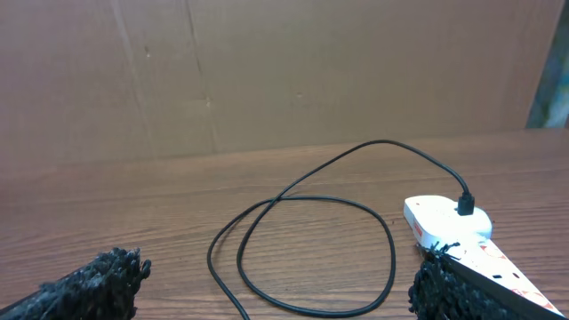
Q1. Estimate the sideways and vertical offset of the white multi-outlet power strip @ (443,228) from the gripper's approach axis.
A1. Right: 16.1 centimetres; down: 11.2 centimetres.

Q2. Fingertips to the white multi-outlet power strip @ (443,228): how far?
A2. 25.5 centimetres.

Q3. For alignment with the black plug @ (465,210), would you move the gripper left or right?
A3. Right.

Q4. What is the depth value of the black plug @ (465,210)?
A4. 29.2 centimetres.

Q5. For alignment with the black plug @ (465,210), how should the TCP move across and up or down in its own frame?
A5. Right: 18.6 centimetres; down: 9.8 centimetres.

